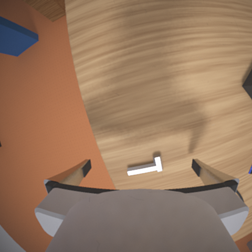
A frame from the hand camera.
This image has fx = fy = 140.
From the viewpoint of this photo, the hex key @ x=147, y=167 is 14.7 cm away.
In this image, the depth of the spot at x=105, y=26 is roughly 12.6 cm.
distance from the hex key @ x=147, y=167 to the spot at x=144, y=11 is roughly 17.7 cm
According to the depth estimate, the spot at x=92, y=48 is 13.3 cm from the camera.
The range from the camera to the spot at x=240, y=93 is 12.3 cm.
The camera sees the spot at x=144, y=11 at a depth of 11.7 cm.
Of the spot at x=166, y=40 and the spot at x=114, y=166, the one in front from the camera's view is the spot at x=166, y=40.
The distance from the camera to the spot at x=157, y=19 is 11.8 cm.
